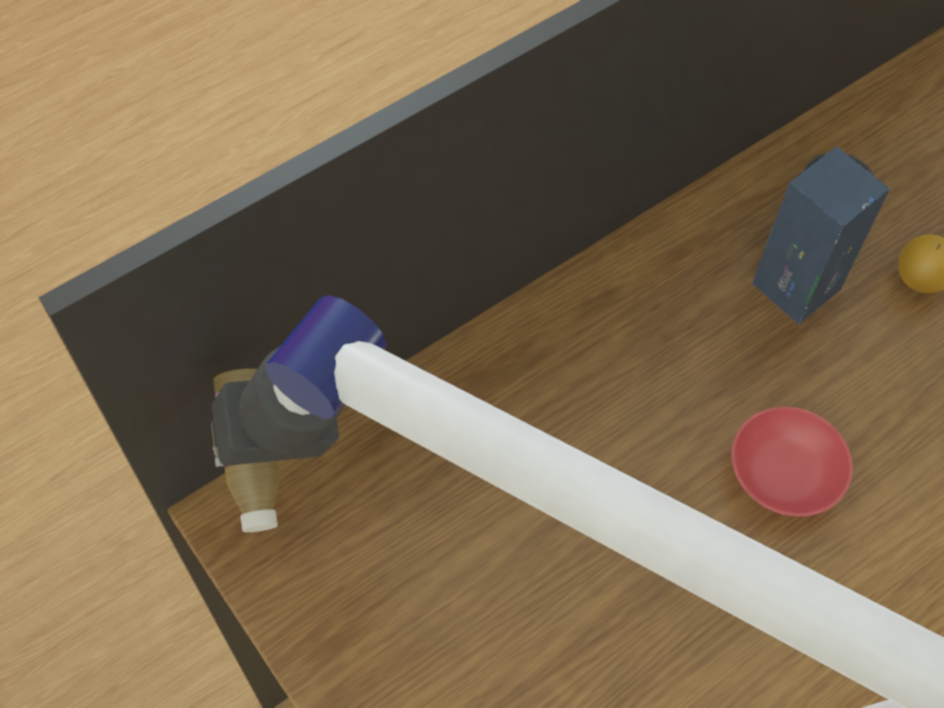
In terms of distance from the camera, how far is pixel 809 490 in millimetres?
1315

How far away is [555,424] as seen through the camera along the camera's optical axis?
1354 millimetres

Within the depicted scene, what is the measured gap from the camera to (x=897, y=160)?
1528mm

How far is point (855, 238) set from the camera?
131.6cm

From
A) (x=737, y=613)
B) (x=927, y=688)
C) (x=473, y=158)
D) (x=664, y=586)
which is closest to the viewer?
(x=927, y=688)

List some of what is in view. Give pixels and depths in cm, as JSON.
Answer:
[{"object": "box", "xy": [818, 233], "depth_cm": 128.8}]

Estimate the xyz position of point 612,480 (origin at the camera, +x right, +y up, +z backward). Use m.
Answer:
(0.085, -0.077, -0.778)

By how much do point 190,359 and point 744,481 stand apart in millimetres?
569

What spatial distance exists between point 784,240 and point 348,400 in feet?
2.14

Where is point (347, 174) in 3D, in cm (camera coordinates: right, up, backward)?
(-10.3, 14.9, -106.1)

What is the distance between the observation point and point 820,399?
4.496 feet

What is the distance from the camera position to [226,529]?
1293 millimetres

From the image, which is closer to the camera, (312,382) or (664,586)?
(312,382)

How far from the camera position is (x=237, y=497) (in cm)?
110.6

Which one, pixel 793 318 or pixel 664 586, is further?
pixel 793 318

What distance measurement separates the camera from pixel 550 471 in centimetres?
78.6

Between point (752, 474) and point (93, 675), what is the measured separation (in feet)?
3.99

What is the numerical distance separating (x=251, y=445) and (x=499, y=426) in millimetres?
265
